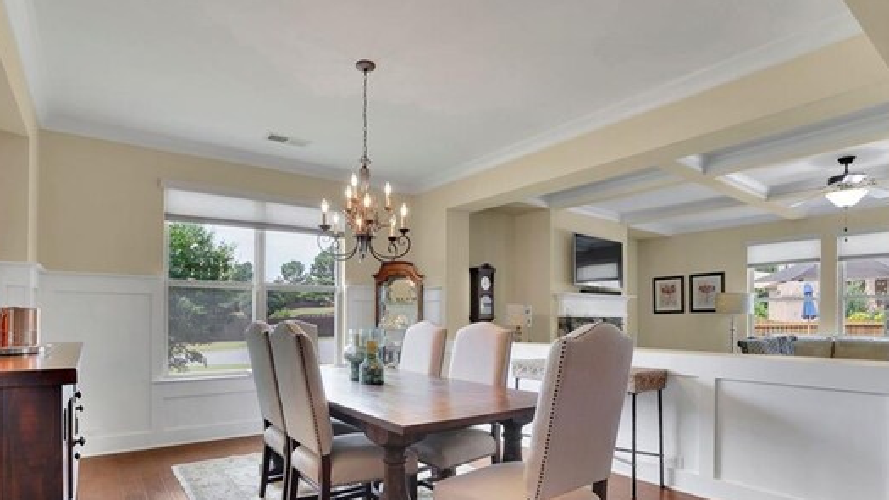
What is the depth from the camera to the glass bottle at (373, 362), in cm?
289.8
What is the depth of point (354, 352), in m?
3.13
